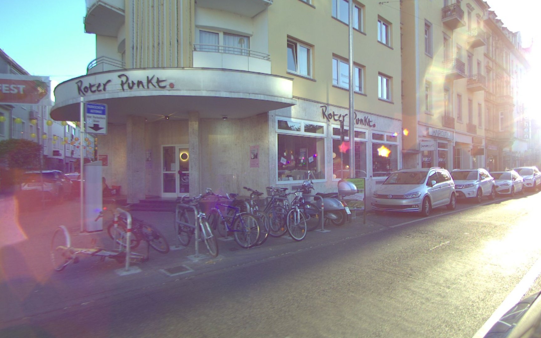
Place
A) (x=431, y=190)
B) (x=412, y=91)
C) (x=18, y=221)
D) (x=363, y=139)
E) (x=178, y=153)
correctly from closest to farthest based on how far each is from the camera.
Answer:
(x=18, y=221) < (x=431, y=190) < (x=178, y=153) < (x=363, y=139) < (x=412, y=91)

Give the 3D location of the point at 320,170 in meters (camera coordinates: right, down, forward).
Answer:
(2.31, 0.05, 14.63)

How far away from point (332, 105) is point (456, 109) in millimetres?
16734

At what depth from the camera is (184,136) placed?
13.1 metres

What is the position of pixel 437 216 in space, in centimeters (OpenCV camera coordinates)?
(527, 145, 1015)

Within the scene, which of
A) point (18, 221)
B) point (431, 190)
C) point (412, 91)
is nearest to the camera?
point (18, 221)

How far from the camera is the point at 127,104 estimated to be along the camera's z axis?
10516 mm

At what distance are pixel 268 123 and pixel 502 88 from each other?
36.7 metres

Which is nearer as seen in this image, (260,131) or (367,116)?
(260,131)

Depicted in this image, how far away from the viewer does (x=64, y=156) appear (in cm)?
5295

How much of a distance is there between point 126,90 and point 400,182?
9663 millimetres

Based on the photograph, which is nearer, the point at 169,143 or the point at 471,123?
the point at 169,143

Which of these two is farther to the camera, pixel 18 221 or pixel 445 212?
pixel 445 212

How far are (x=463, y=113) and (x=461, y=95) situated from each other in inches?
56.9

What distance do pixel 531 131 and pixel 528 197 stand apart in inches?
1371

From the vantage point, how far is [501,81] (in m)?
36.3

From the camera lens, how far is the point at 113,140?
45.6 feet

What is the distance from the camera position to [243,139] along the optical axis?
42.8 ft

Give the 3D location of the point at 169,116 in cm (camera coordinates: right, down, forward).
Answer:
(-406, -205, 1242)

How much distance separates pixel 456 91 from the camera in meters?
26.1

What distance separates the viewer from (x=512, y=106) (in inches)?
1378

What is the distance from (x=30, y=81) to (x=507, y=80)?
150ft

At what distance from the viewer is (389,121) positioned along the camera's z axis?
18.4 metres
